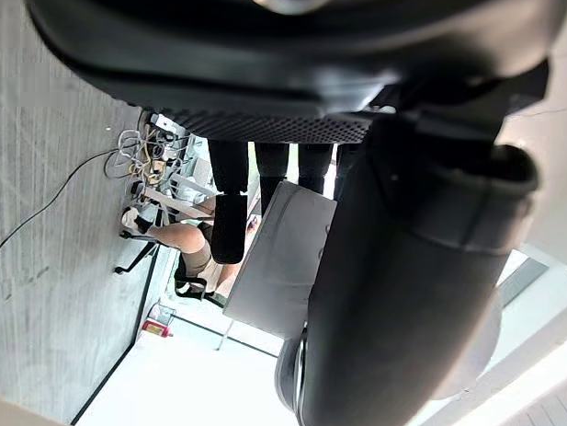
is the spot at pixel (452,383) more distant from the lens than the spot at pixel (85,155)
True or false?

False.

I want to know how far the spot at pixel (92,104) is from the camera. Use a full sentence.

The spot at pixel (92,104) is at a depth of 114.8 cm.

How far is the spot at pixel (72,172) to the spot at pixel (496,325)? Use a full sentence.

The spot at pixel (496,325) lies at a distance from the spot at pixel (72,172) of about 148.6 cm.

